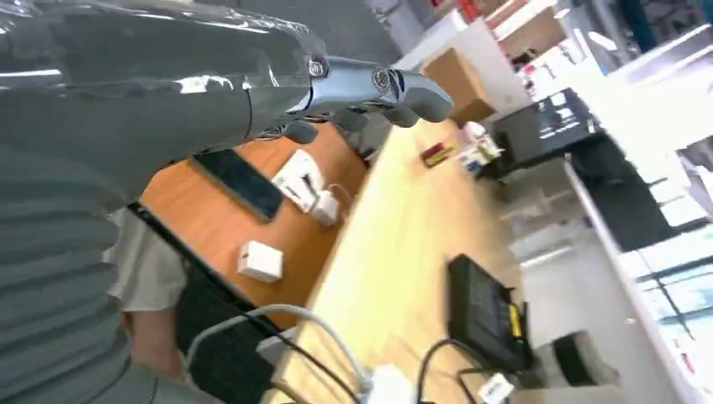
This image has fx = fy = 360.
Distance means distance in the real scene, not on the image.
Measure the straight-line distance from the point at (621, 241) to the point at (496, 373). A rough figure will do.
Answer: It comes to 18 inches.
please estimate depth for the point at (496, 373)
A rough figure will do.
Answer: Approximately 21 inches.
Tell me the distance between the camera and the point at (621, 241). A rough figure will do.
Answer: 30 inches, roughly.
